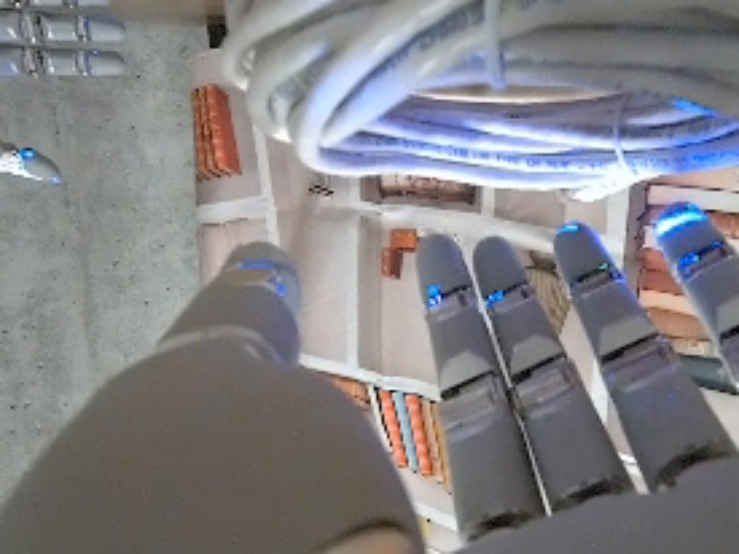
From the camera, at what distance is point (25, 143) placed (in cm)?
89.3

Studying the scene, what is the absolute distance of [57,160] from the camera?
926 millimetres

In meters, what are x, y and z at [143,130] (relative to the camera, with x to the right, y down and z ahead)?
(-0.342, -0.202, 1.011)

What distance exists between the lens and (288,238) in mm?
883

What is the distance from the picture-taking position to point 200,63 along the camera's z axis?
90.1cm

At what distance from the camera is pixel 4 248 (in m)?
0.888

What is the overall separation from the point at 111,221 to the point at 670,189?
814mm

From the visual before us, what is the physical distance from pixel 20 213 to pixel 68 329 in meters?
0.165

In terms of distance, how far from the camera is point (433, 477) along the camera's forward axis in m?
0.746

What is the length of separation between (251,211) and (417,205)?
0.288m

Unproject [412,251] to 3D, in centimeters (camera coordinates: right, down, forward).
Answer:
(5.5, -2.5, 72.1)

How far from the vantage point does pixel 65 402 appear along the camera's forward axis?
0.967m

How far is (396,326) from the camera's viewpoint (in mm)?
746

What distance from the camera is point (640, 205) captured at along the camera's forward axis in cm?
51.8

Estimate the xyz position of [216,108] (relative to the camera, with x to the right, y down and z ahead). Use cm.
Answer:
(-20.1, -20.4, 87.5)
